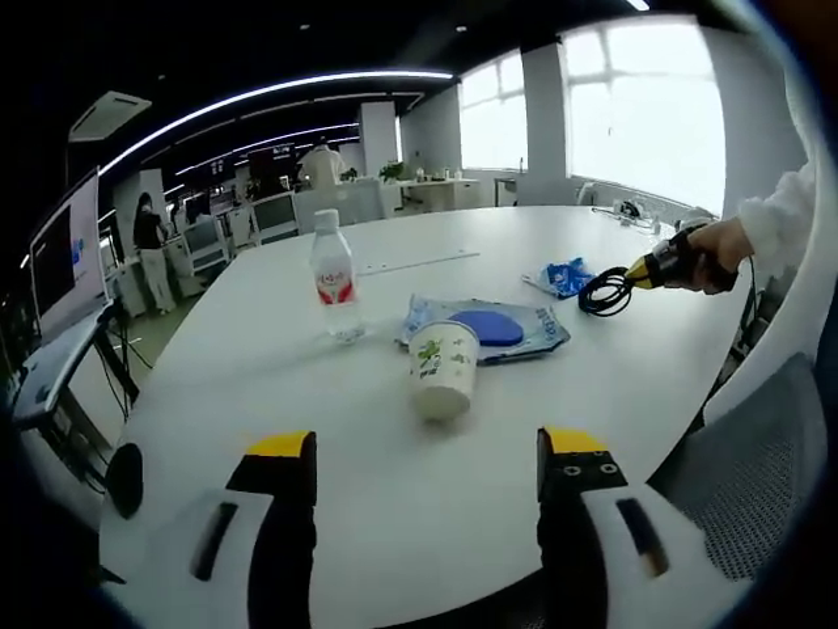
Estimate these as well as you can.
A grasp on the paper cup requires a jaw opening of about 5.7 cm.
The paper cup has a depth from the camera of 25.5 cm.
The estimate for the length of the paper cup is 9.6 cm.
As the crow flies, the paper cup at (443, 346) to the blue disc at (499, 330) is 12.7 cm.
